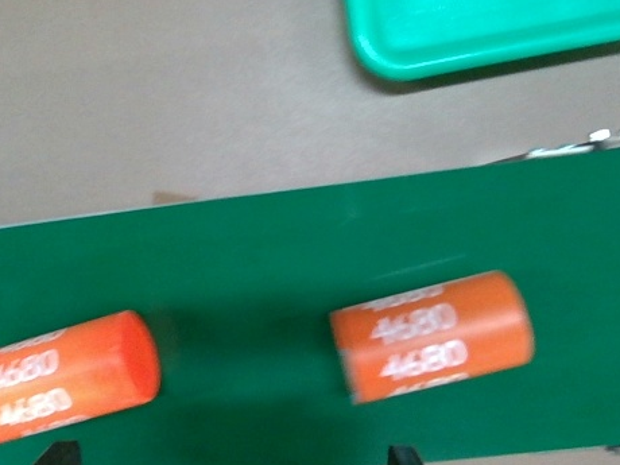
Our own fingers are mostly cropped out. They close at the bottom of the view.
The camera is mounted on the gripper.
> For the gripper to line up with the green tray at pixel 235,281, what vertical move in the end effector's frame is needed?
up: 4.2cm
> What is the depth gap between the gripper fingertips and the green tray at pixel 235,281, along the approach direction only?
approx. 10.6cm
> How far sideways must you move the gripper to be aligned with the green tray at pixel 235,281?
left: 0.7cm
